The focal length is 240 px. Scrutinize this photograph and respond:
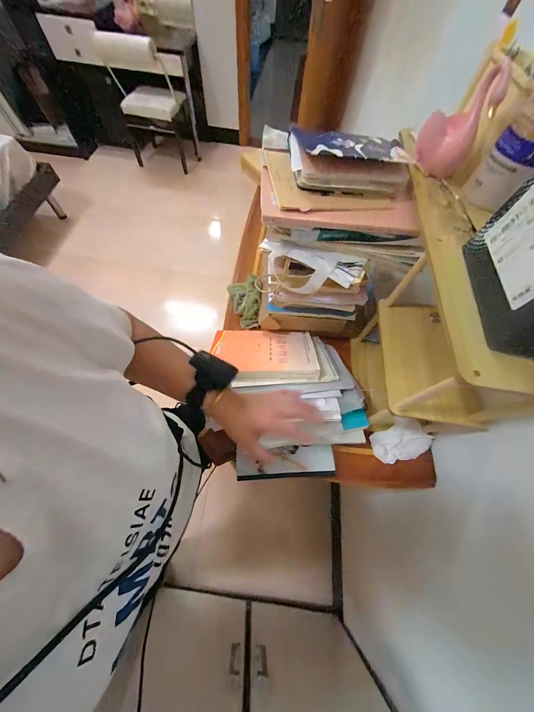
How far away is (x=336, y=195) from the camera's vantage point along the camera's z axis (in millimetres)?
414

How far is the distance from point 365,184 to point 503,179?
0.675 ft

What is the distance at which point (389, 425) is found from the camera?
0.521 m

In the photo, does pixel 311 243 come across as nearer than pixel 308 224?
No

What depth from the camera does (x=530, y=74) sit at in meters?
0.355

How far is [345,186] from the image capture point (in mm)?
403

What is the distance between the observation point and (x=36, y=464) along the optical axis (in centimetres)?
16.1

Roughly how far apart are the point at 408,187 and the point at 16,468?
2.001 ft

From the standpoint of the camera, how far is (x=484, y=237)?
0.318 meters

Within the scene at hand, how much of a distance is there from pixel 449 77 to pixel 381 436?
1573 millimetres

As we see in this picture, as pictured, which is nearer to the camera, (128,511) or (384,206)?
(128,511)

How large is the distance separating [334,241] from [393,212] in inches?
4.59

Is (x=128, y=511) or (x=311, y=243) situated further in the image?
(x=311, y=243)

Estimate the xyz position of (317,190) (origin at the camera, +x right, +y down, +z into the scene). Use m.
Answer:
(0.085, -0.279, 0.398)

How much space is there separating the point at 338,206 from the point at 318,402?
35.5 cm

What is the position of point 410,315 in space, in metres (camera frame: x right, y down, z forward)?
(0.295, -0.083, 0.486)

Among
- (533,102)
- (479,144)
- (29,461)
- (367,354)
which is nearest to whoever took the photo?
(29,461)

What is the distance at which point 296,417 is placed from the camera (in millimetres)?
382

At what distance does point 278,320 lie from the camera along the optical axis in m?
0.572

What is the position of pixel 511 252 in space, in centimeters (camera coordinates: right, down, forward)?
(28.8, -12.2, 27.7)

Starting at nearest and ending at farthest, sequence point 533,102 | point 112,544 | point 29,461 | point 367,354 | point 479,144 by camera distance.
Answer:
1. point 29,461
2. point 112,544
3. point 533,102
4. point 479,144
5. point 367,354

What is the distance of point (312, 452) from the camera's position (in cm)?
48.3

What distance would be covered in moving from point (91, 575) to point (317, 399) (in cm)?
37.8
